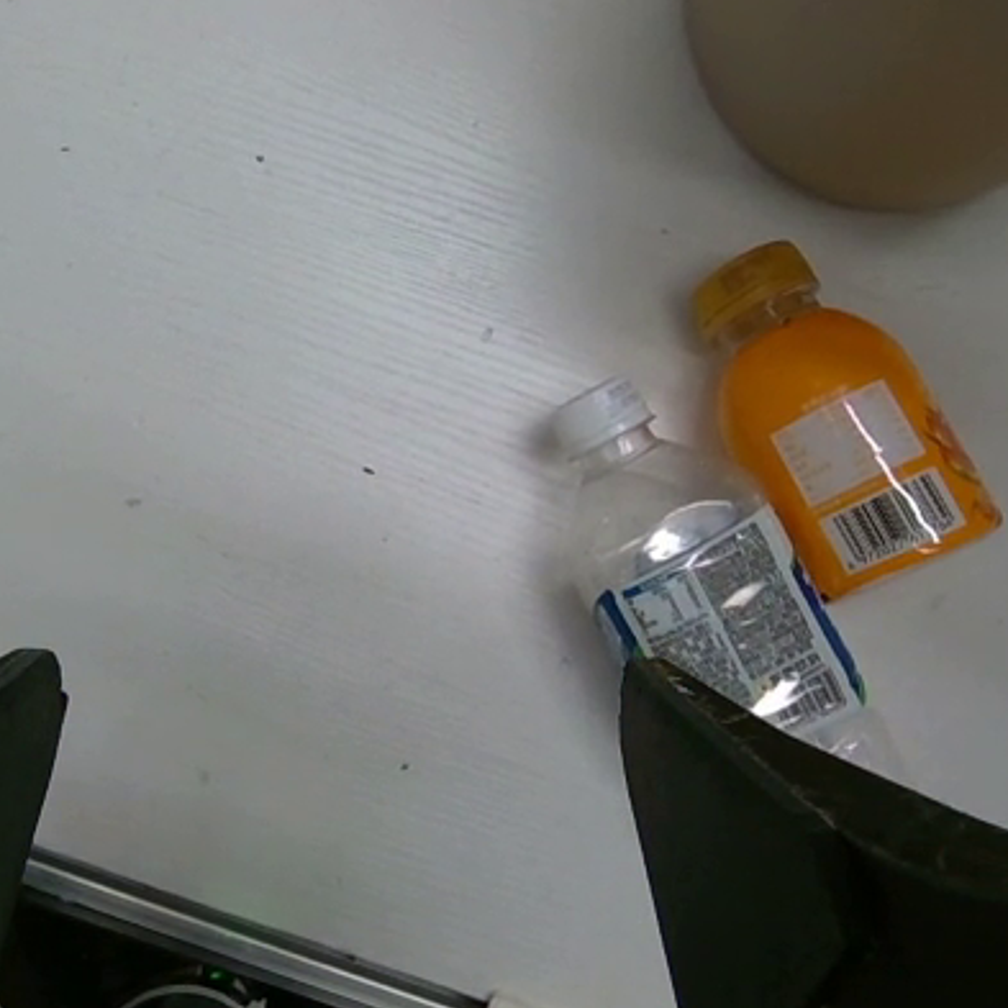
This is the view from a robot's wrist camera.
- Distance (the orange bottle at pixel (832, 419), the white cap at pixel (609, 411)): 68 mm
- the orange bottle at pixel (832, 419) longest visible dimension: 114 mm
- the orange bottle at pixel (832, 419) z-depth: 311 mm
